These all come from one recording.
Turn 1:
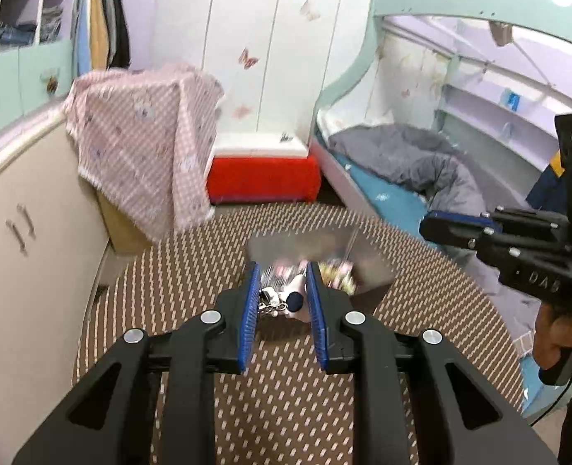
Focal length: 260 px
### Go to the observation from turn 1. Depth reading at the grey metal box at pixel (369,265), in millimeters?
295 mm, roughly.

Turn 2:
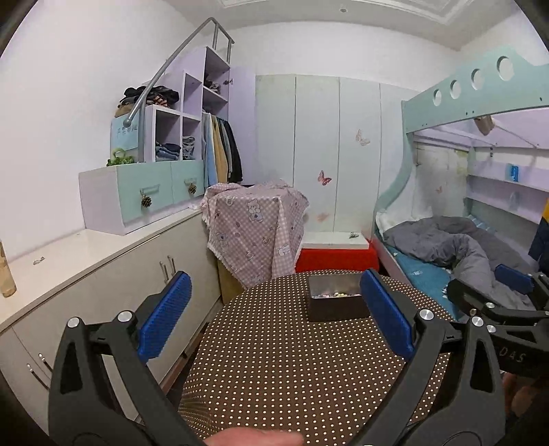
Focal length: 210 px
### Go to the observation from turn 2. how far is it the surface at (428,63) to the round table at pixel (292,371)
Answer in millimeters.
Estimated: 2625 mm.

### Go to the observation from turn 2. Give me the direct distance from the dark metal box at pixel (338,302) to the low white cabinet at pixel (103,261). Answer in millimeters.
About 696 mm apart.

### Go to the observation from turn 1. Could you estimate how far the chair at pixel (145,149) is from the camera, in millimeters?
It's about 808 mm away.

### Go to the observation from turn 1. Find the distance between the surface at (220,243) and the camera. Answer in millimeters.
347 mm or so.

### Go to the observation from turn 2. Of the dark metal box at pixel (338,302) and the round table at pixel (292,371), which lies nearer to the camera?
The round table is nearer.

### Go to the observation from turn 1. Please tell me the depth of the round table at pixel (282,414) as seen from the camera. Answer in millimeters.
About 190 mm from the camera.

